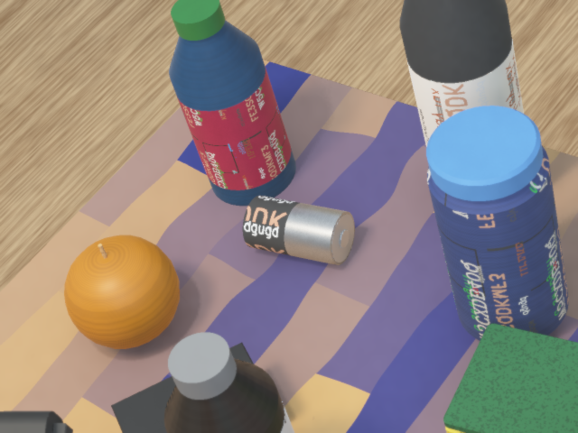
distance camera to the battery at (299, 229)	85.6 cm
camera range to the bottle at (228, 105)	86.2 cm
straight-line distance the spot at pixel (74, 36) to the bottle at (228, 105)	135.6 cm
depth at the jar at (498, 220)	71.6 cm
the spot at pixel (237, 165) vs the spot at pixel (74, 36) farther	The spot at pixel (74, 36)
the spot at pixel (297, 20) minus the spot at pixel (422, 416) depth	129.2 cm
